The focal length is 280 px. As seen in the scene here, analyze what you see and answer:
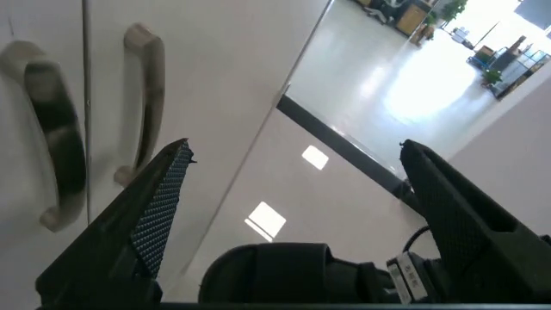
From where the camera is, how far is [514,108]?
111.4 cm
